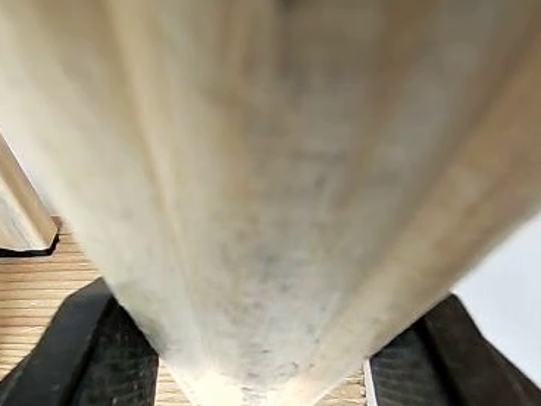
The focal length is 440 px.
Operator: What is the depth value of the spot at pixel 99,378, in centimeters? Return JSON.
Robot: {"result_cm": 6.1}
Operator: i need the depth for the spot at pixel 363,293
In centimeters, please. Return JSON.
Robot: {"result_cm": 6.1}
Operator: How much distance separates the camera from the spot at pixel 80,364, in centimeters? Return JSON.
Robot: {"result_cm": 5.8}
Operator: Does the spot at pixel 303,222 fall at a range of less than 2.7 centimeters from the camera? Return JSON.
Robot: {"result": false}
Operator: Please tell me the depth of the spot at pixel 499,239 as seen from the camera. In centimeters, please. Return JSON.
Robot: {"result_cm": 5.6}
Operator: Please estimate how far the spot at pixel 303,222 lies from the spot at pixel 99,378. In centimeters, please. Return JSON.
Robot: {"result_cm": 3.8}
